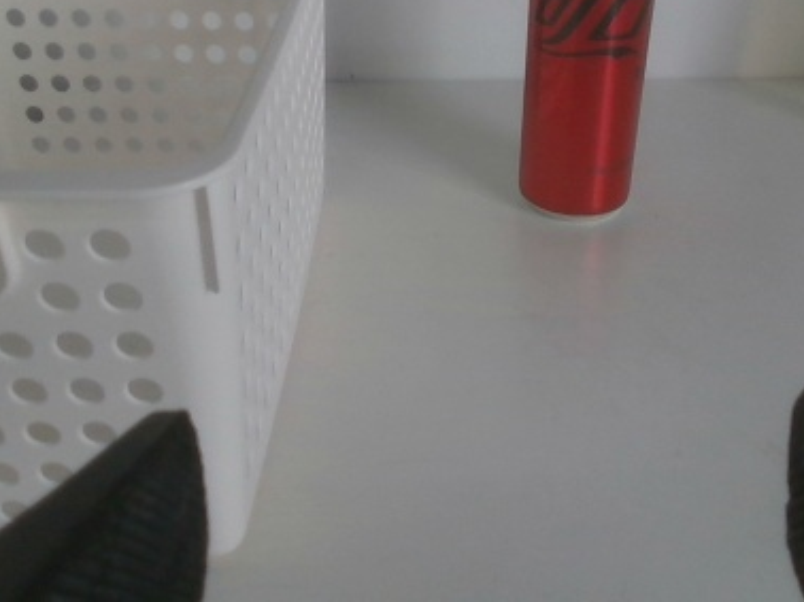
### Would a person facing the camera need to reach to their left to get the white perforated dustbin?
no

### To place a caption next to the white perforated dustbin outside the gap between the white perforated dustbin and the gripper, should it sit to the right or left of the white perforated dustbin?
left

